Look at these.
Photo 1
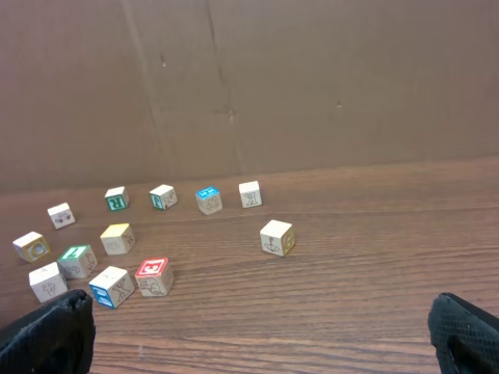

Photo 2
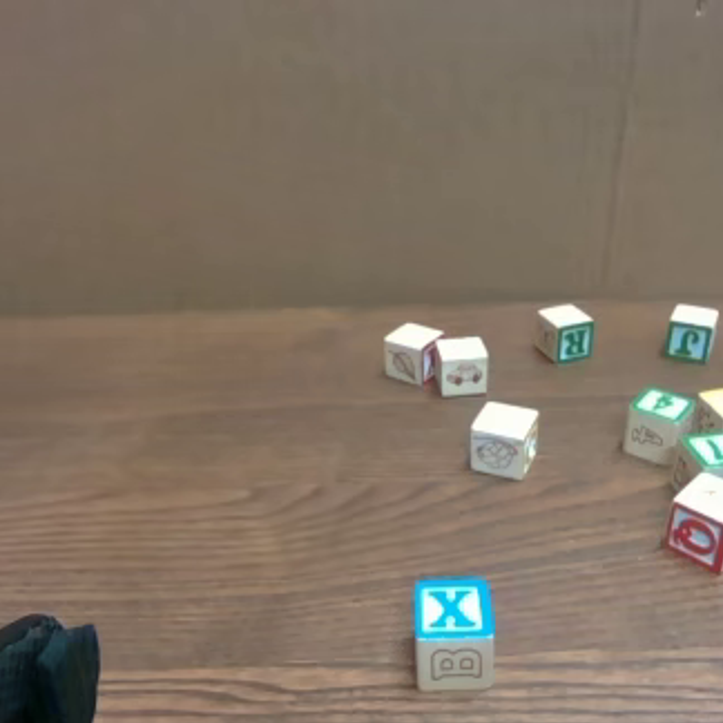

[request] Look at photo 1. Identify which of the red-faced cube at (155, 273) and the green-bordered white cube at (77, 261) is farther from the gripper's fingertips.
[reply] The green-bordered white cube
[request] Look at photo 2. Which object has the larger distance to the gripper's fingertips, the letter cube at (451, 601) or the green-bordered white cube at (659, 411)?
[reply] The green-bordered white cube
